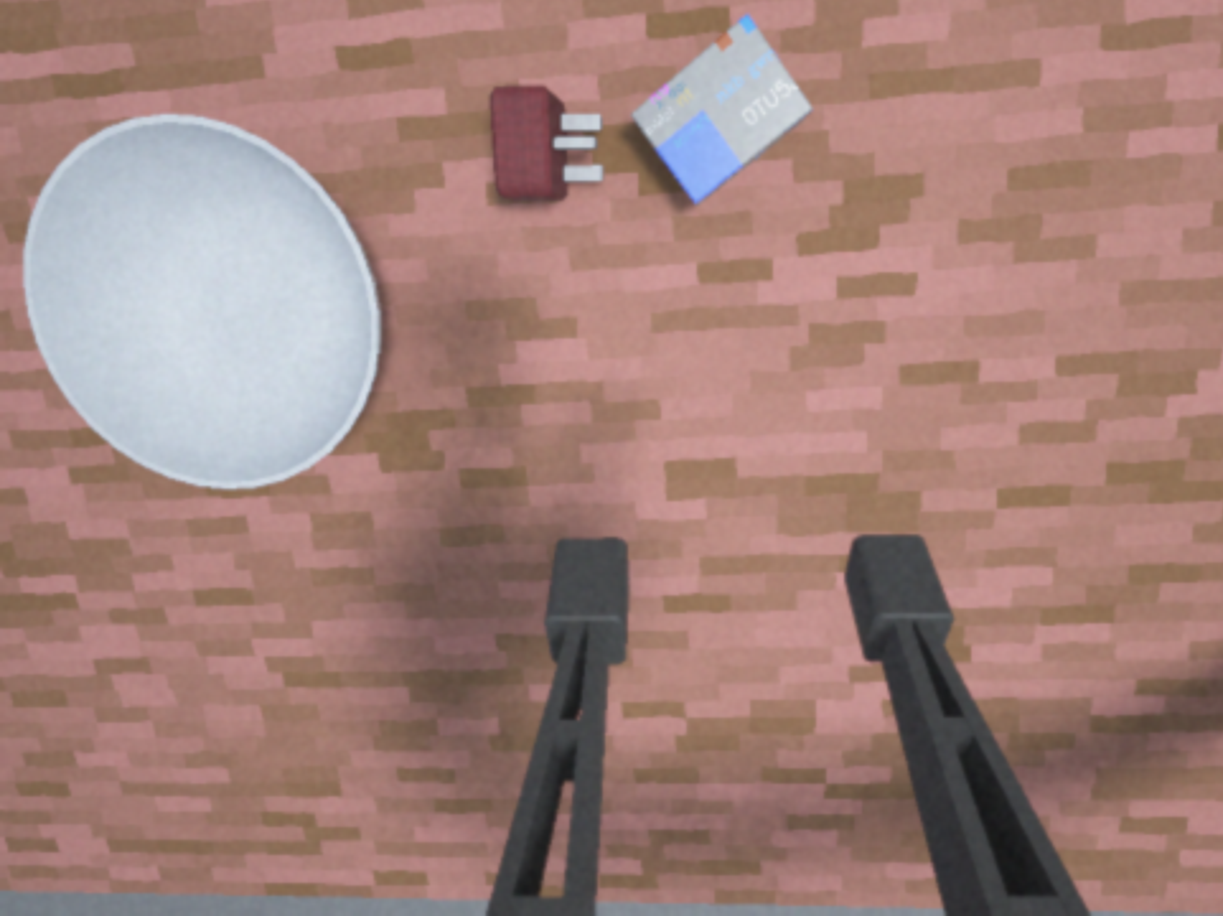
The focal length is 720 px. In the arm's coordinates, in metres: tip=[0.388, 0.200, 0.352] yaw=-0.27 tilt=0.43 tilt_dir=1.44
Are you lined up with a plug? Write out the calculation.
Plug: at (537, 143)
Going straight down, the gripper lands at: (720, 333)
Offset right in the picture ≈ -0.078 m
Offset up in the picture ≈ 0.086 m
Picture right, in the arm's axes = (cos(yaw), sin(yaw)) = (cos(-0.27), sin(-0.27)) = (0.964, -0.267)
Picture up, in the arm's axes = (-sin(yaw), cos(yaw)) = (0.267, 0.964)
Move = offset right * picture right + offset up * picture up = -0.078 * (0.964, -0.267) + 0.086 * (0.267, 0.964) = (-0.052, 0.104) m
New position = tip + move = (0.388, 0.200) + (-0.052, 0.104) = (0.336, 0.304) m
Length of the move = sqrt((-0.052)^2 + 0.104^2) = 0.116 m
Lined up (within 0.02 m)? 0.116 >= 0.02, so no
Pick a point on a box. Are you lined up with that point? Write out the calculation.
Box: at (723, 110)
Going straight down, the gripper lands at: (720, 333)
Offset right in the picture ≈ 0.000 m
Offset up in the picture ≈ 0.098 m
Picture right, in the arm's axes = (cos(yaw), sin(yaw)) = (cos(-0.27), sin(-0.27)) = (0.964, -0.267)
Picture up, in the arm's axes = (-sin(yaw), cos(yaw)) = (0.267, 0.964)
Move = offset right * picture right + offset up * picture up = 0.000 * (0.964, -0.267) + 0.098 * (0.267, 0.964) = (0.026, 0.094) m
New position = tip + move = (0.388, 0.200) + (0.026, 0.094) = (0.414, 0.294) m
Length of the move = sqrt(0.026^2 + 0.094^2) = 0.098 m
Lined up (within 0.02 m)? 0.098 >= 0.02, so no
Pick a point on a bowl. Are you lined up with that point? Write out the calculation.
Bowl: at (202, 301)
Going straight down, the gripper lands at: (720, 333)
Offset right in the picture ≈ -0.267 m
Offset up in the picture ≈ 0.020 m
Picture right, in the arm's axes = (cos(yaw), sin(yaw)) = (cos(-0.27), sin(-0.27)) = (0.964, -0.267)
Picture up, in the arm's axes = (-sin(yaw), cos(yaw)) = (0.267, 0.964)
Move = offset right * picture right + offset up * picture up = -0.267 * (0.964, -0.267) + 0.020 * (0.267, 0.964) = (-0.252, 0.091) m
New position = tip + move = (0.388, 0.200) + (-0.252, 0.091) = (0.136, 0.291) m
Length of the move = sqrt((-0.252)^2 + 0.091^2) = 0.268 m
Lined up (within 0.02 m)? 0.268 >= 0.02, so no
